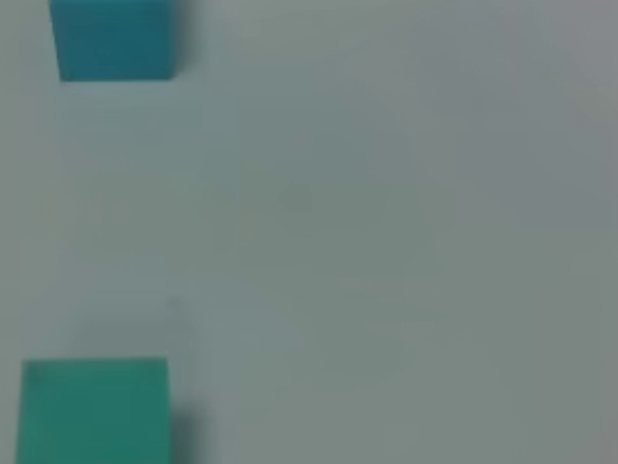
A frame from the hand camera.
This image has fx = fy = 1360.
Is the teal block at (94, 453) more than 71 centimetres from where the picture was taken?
no
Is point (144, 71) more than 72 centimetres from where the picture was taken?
no
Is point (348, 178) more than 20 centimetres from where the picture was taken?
yes
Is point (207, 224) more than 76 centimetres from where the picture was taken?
no
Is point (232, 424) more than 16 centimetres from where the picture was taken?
yes
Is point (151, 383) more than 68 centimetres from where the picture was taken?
no
